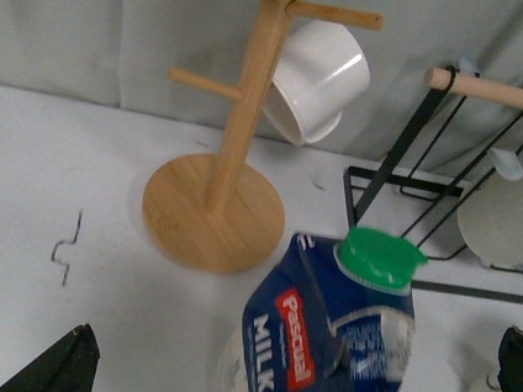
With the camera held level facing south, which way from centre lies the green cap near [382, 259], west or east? West.
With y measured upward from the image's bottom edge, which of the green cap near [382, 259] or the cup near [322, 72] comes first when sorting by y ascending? The green cap.
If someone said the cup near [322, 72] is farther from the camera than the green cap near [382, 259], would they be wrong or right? Right.
